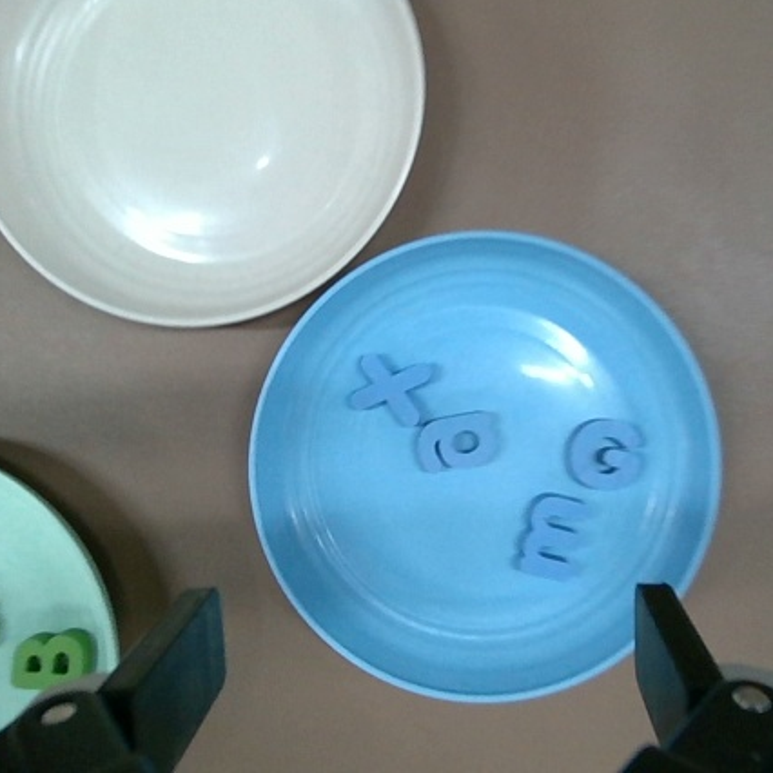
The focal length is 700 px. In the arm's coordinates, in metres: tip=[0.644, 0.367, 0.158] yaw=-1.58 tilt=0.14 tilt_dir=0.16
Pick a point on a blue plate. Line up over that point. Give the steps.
Blue plate: at (485, 456)
Going straight down, the gripper lands at: (457, 480)
Gap right in the picture: about 0.013 m
Gap up in the picture: about 0.011 m
Picture right, in the arm's axes = (cos(yaw), sin(yaw)) = (cos(-1.58), sin(-1.58)) = (-0.009, -1.000)
Picture up, in the arm's axes = (-sin(yaw), cos(yaw)) = (1.000, -0.009)
Move = gap right * picture right + gap up * picture up = 0.013 * (-0.009, -1.000) + 0.011 * (1.000, -0.009) = (0.011, -0.013) m
Target = tip + move = (0.644, 0.367) + (0.011, -0.013) = (0.655, 0.354) m
Distance to move = sqrt(0.011^2 + (-0.013)^2) = 0.017 m
Lined up before the move (within 0.02 m)? 0.017 < 0.02, so yes
